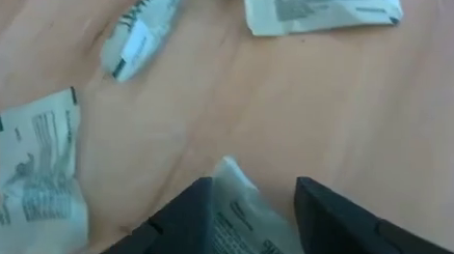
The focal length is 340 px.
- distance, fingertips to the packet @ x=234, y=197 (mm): 10
